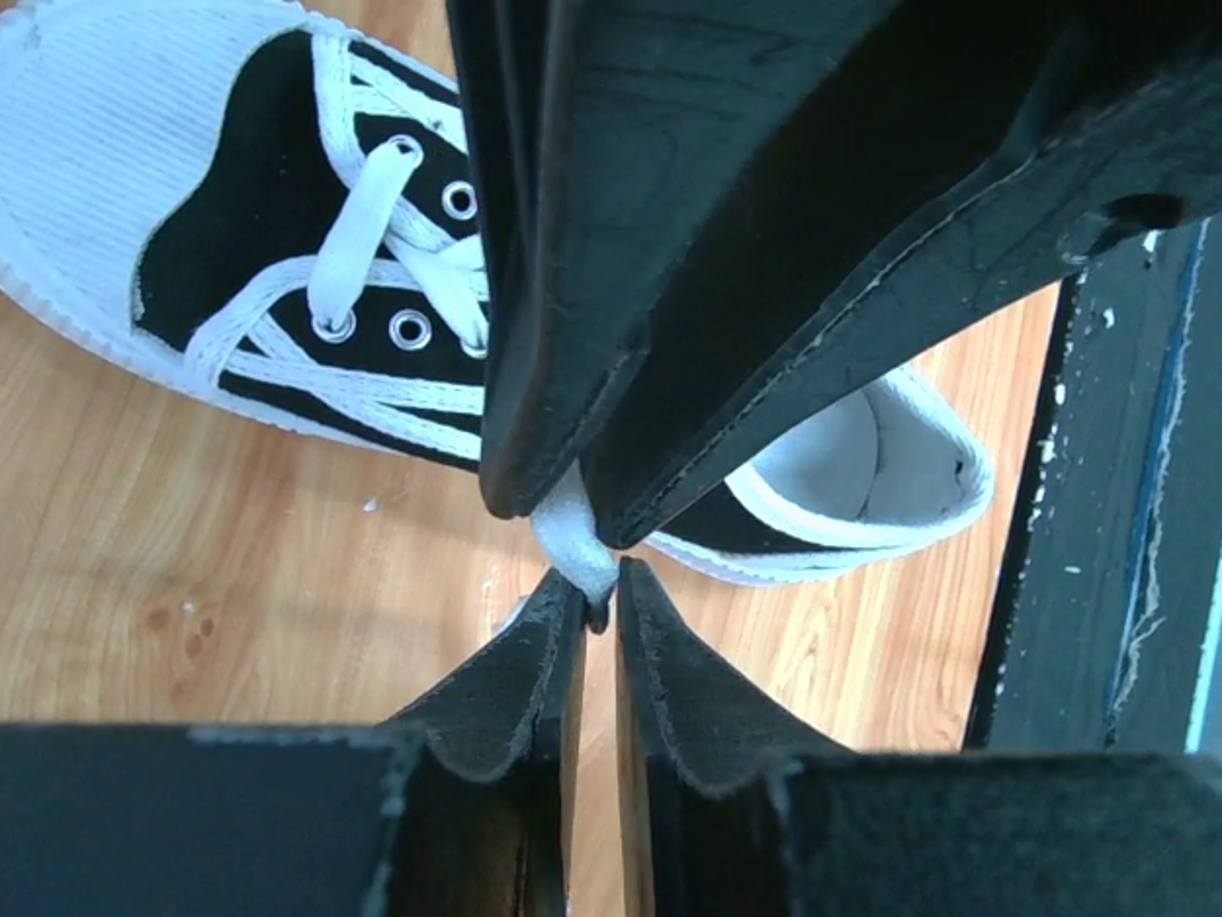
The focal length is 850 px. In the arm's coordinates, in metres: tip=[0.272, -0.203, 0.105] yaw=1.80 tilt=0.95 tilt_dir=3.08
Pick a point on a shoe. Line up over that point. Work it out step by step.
Shoe: at (198, 155)
Spot straight below the gripper: (473, 537)
Gap right in the image: about -0.069 m
Gap up in the image: about 0.084 m
Image right, in the arm's axes = (cos(yaw), sin(yaw)) = (cos(1.80), sin(1.80)) = (-0.227, 0.974)
Image up, in the arm's axes = (-sin(yaw), cos(yaw)) = (-0.974, -0.227)
Move = gap right * image right + gap up * image up = -0.069 * (-0.227, 0.974) + 0.084 * (-0.974, -0.227) = (-0.066, -0.086) m
Target = tip + move = (0.272, -0.203) + (-0.066, -0.086) = (0.206, -0.289) m
Distance to move = sqrt((-0.066)^2 + (-0.086)^2) = 0.108 m
Already lined up (within 0.02 m)? 0.108 >= 0.02, so no
